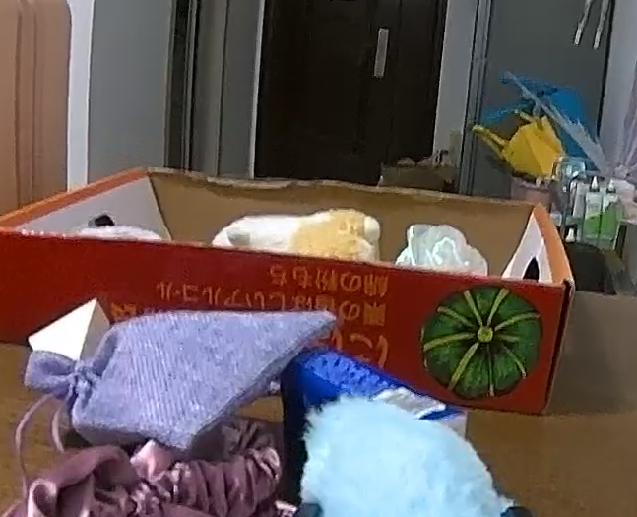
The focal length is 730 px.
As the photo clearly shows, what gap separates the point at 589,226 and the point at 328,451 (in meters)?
1.849

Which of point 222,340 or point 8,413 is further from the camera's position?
point 8,413

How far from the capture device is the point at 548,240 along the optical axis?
44.4cm

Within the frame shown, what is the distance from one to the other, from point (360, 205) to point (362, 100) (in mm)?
4353

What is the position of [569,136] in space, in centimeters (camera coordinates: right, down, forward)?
(85.9, -44.0, 242.9)

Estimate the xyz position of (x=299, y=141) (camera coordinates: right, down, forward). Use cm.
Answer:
(-13.6, -79.5, 494.9)

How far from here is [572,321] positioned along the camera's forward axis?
498mm

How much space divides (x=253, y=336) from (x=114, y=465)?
0.264 feet

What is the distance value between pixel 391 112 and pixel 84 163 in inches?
97.34

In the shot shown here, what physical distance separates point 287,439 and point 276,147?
4.786 metres

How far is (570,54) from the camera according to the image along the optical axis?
9.242ft

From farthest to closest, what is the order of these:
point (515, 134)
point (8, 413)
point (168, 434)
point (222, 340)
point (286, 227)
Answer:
1. point (515, 134)
2. point (286, 227)
3. point (8, 413)
4. point (222, 340)
5. point (168, 434)

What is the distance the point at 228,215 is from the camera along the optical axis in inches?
23.83

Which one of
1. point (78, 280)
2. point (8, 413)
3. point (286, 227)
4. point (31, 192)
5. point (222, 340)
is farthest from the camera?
point (31, 192)

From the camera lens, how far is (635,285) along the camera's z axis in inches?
77.19

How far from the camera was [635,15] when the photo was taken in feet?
7.704

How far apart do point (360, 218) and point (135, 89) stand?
9.507ft

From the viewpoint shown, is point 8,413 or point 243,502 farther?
point 8,413

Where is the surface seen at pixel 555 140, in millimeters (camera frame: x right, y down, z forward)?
(830, -435, 2496)

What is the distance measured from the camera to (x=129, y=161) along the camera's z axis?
3.227m

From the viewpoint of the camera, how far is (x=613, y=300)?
0.552m

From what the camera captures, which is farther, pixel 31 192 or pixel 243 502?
pixel 31 192

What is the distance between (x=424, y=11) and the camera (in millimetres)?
4584
